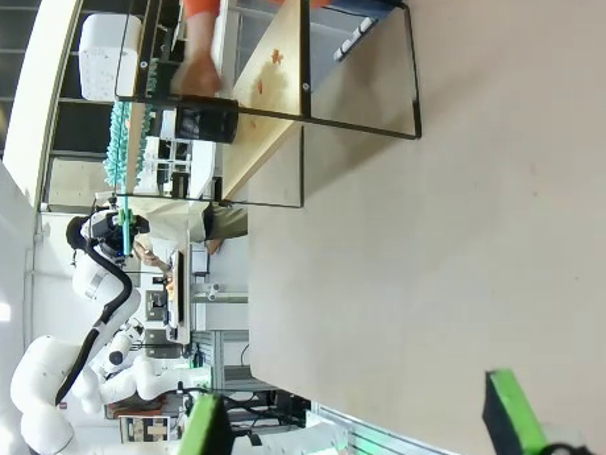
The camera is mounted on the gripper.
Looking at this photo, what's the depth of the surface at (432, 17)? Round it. Close to 55 cm.
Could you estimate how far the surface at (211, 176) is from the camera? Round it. About 216 cm from the camera.
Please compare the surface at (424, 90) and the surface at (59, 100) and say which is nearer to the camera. The surface at (424, 90) is in front.
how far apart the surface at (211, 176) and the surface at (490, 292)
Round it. The distance is about 185 cm.
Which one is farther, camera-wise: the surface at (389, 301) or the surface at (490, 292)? Farther: the surface at (389, 301)
